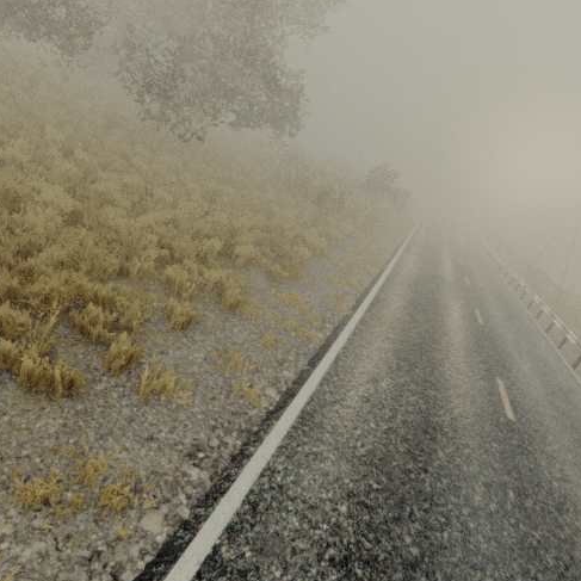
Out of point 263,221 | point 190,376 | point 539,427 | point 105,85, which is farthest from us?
point 105,85

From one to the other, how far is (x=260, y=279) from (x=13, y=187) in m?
4.90

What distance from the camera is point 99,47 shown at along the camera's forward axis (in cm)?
2352

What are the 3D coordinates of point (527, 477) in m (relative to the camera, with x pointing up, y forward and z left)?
(-2.90, 6.03, -3.74)

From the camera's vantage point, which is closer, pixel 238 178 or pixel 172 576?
pixel 172 576

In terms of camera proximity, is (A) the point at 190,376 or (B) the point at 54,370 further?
(A) the point at 190,376

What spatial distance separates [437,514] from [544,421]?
5.09 m

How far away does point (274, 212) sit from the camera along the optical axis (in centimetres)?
1436

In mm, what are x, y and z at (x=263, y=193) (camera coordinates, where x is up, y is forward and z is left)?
(4063, 15624, 1094)

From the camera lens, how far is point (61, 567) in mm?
3116

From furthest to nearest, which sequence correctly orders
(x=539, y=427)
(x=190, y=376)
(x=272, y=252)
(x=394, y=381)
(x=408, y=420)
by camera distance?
1. (x=272, y=252)
2. (x=539, y=427)
3. (x=394, y=381)
4. (x=408, y=420)
5. (x=190, y=376)

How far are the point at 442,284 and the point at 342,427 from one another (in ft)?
38.9

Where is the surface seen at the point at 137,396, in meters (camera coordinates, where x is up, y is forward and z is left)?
(-1.18, 4.62, 1.72)

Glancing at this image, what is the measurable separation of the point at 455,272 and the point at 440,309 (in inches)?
323

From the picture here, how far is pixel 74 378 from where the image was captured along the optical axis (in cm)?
431

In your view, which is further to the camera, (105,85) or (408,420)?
(105,85)

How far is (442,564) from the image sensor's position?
13.4 ft

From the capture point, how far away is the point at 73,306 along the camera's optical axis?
560 cm

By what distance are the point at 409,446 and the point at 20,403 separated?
4.71 m

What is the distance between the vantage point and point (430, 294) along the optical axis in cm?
1346

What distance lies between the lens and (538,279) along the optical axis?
25.4m

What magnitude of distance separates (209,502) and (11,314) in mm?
2976

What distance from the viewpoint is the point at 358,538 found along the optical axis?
401 centimetres
